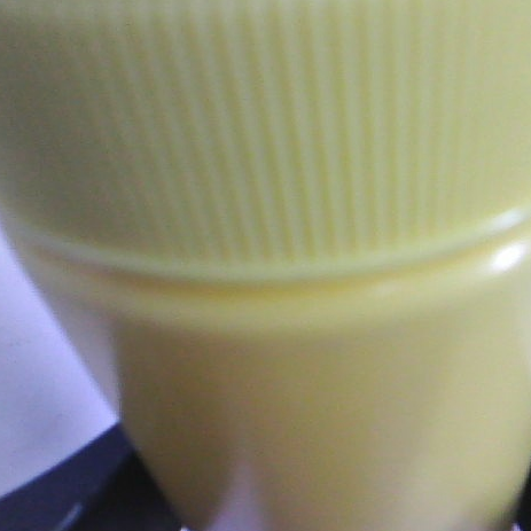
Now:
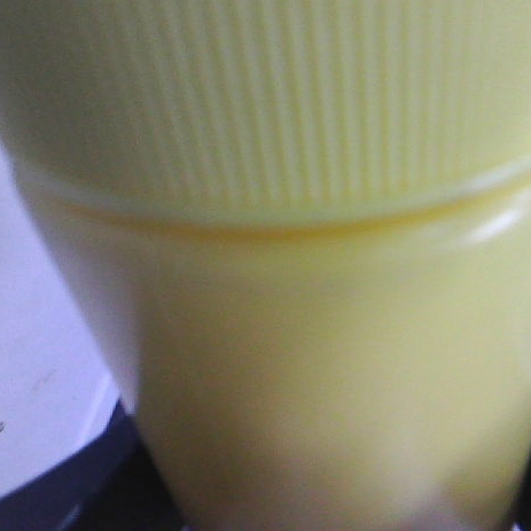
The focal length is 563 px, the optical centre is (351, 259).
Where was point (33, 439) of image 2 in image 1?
hidden
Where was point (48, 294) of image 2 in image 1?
hidden
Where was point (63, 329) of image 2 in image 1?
hidden
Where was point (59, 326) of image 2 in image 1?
hidden
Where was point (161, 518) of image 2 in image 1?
on the gripper
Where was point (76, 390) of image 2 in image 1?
hidden
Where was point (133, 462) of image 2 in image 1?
on the gripper
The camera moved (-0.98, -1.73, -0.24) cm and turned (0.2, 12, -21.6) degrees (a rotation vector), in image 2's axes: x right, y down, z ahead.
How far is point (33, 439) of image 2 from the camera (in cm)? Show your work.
Same point in image 1: hidden, so can't triangulate
Depth ≈ 33.2 cm
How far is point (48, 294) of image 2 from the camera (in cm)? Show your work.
Same point in image 1: hidden, so can't triangulate
Depth ≈ 27.7 cm
